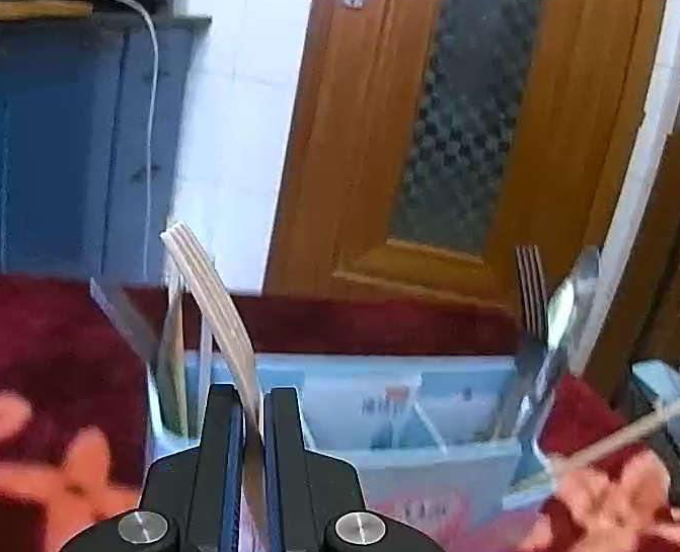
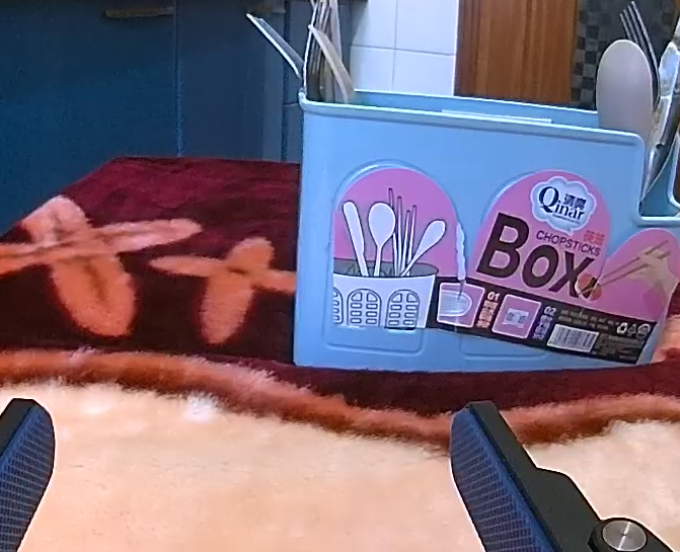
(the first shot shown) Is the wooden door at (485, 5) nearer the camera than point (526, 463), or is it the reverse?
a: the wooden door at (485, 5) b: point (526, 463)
b
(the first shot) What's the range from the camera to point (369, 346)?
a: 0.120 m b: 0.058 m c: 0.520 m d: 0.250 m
c
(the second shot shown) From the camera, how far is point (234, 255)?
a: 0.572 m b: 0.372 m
b
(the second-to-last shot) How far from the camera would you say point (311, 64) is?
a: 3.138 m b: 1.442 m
b
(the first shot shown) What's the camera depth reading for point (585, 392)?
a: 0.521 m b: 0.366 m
a
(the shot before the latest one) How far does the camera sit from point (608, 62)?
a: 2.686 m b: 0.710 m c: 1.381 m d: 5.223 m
c
